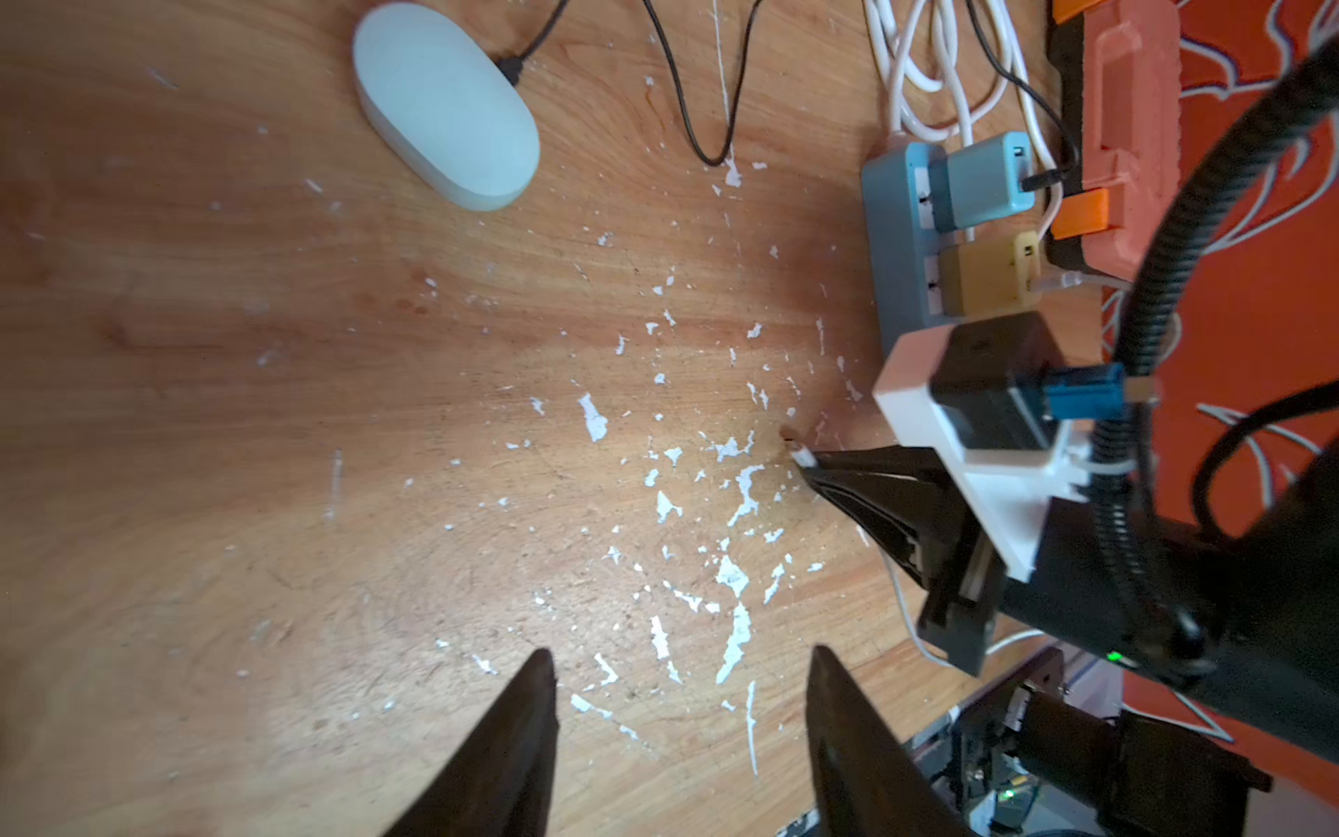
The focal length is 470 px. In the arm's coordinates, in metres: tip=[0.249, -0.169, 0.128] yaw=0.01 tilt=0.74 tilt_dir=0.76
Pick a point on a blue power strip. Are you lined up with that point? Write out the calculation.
Blue power strip: pixel (894, 238)
Spot straight below the gripper: (521, 541)
Error right in the picture: about 0.221 m
Error up in the picture: about 0.148 m
Picture right, in the arm's axes = (cos(yaw), sin(yaw)) = (cos(0.01), sin(0.01)) = (1.000, 0.010)
Picture up, in the arm's axes = (-sin(yaw), cos(yaw)) = (-0.010, 1.000)
Move = error right * picture right + error up * picture up = 0.221 * (1.000, 0.010) + 0.148 * (-0.010, 1.000) = (0.220, 0.150) m
New position = tip + move = (0.249, -0.169) + (0.220, 0.150) = (0.469, -0.019) m
Distance to move = sqrt(0.220^2 + 0.150^2) = 0.266 m
Lined up (within 0.02 m)? 0.266 >= 0.02, so no
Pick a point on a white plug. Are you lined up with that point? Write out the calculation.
White plug: pixel (796, 455)
Spot straight below the gripper: (521, 541)
Error right in the picture: about 0.152 m
Error up in the picture: about 0.025 m
Picture right, in the arm's axes = (cos(yaw), sin(yaw)) = (cos(0.01), sin(0.01)) = (1.000, 0.010)
Picture up, in the arm's axes = (-sin(yaw), cos(yaw)) = (-0.010, 1.000)
Move = error right * picture right + error up * picture up = 0.152 * (1.000, 0.010) + 0.025 * (-0.010, 1.000) = (0.152, 0.027) m
New position = tip + move = (0.249, -0.169) + (0.152, 0.027) = (0.401, -0.142) m
Distance to move = sqrt(0.152^2 + 0.027^2) = 0.154 m
Lined up (within 0.02 m)? 0.154 >= 0.02, so no
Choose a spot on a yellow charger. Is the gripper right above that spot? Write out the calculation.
Yellow charger: pixel (988, 284)
Spot straight below the gripper: (521, 541)
Error right in the picture: about 0.250 m
Error up in the picture: about 0.118 m
Picture right, in the arm's axes = (cos(yaw), sin(yaw)) = (cos(0.01), sin(0.01)) = (1.000, 0.010)
Picture up, in the arm's axes = (-sin(yaw), cos(yaw)) = (-0.010, 1.000)
Move = error right * picture right + error up * picture up = 0.250 * (1.000, 0.010) + 0.118 * (-0.010, 1.000) = (0.249, 0.120) m
New position = tip + move = (0.249, -0.169) + (0.249, 0.120) = (0.498, -0.049) m
Distance to move = sqrt(0.249^2 + 0.120^2) = 0.276 m
Lined up (within 0.02 m)? 0.276 >= 0.02, so no
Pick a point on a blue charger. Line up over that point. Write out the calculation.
Blue charger: pixel (981, 186)
Spot straight below the gripper: (521, 541)
Error right in the picture: about 0.236 m
Error up in the picture: about 0.167 m
Picture right, in the arm's axes = (cos(yaw), sin(yaw)) = (cos(0.01), sin(0.01)) = (1.000, 0.010)
Picture up, in the arm's axes = (-sin(yaw), cos(yaw)) = (-0.010, 1.000)
Move = error right * picture right + error up * picture up = 0.236 * (1.000, 0.010) + 0.167 * (-0.010, 1.000) = (0.234, 0.169) m
New position = tip + move = (0.249, -0.169) + (0.234, 0.169) = (0.483, 0.000) m
Distance to move = sqrt(0.234^2 + 0.169^2) = 0.289 m
Lined up before the move (within 0.02 m)? 0.289 >= 0.02, so no
